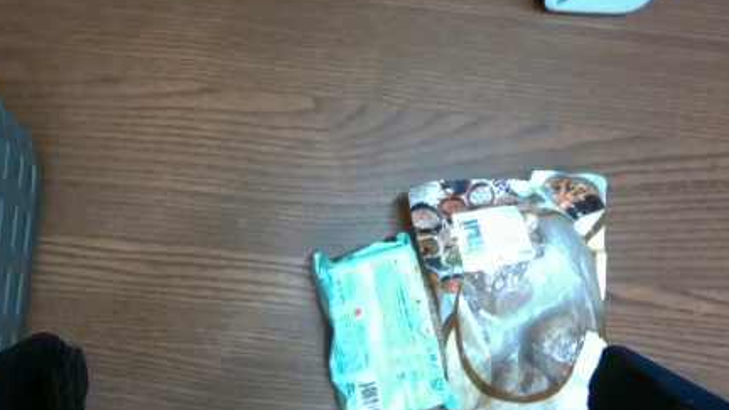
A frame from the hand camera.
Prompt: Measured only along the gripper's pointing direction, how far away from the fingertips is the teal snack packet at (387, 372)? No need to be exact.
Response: Roughly 20cm ahead of the tips.

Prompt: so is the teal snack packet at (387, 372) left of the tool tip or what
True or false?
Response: False

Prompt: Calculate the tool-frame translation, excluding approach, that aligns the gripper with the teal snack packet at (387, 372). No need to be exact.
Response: Shift 4cm right and 20cm down.

